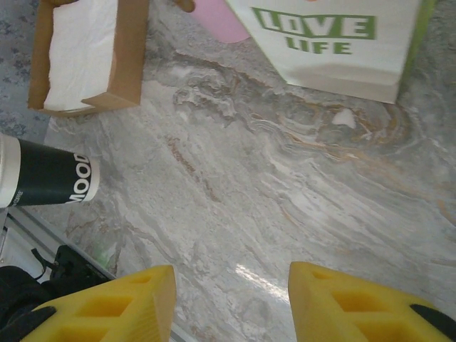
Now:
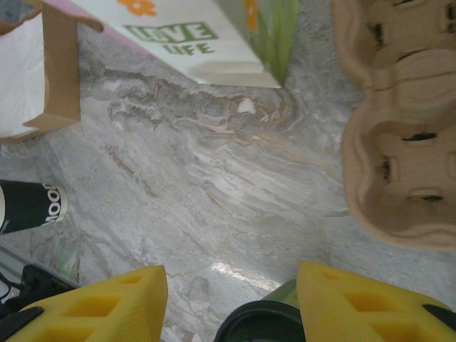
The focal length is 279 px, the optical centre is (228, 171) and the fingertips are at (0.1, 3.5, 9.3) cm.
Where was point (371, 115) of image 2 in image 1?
out of view
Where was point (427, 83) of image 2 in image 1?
out of view
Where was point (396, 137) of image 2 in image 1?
out of view
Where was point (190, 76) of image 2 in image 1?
[284, 75]
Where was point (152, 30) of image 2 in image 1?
[291, 18]
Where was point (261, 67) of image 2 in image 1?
[397, 79]
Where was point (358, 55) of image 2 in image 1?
out of view
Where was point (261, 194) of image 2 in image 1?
[349, 221]
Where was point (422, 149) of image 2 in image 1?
out of view
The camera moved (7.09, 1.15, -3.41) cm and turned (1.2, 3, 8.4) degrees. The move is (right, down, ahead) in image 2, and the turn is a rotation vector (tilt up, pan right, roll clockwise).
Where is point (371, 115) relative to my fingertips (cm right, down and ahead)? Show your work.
In image 1: out of view, so can't triangulate
Depth ≈ 18.9 cm
Right of the camera = (x − centre x) × depth ÷ focal length = (371 − 228) × 18.9 ÷ 279 = 9.7 cm
Down from the camera = (y − centre y) × depth ÷ focal length = (115 − 171) × 18.9 ÷ 279 = -3.8 cm
Offset = (right, down, depth) − fingertips = (9.7, -3.8, 18.9) − (0.1, 3.5, 9.3) = (9.6, -7.3, 9.6) cm
Would closing now pinch that exact spot? no
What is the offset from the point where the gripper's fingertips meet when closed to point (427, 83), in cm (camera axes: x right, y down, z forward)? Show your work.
In image 1: out of view, so can't triangulate
Depth ≈ 17.3 cm
Right of the camera ≈ 12.4 cm
Down from the camera ≈ -5.6 cm
Offset = (right, down, depth) − fingertips = (12.4, -5.6, 17.3) − (0.1, 3.5, 9.3) = (12.3, -9.1, 8.0) cm
Would closing now pinch that exact spot? no
